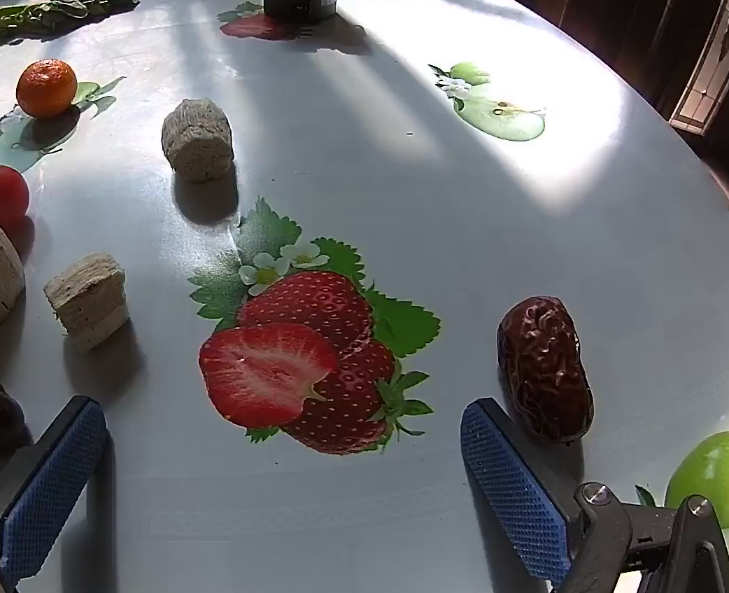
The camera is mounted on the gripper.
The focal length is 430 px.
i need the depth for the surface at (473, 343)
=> 13.5 centimetres
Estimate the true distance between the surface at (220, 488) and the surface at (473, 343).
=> 8.7 centimetres
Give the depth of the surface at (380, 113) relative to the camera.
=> 20.2 centimetres
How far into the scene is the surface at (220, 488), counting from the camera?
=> 9.8 centimetres
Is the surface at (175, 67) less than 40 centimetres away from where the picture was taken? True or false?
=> true
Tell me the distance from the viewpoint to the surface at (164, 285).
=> 12.8 centimetres
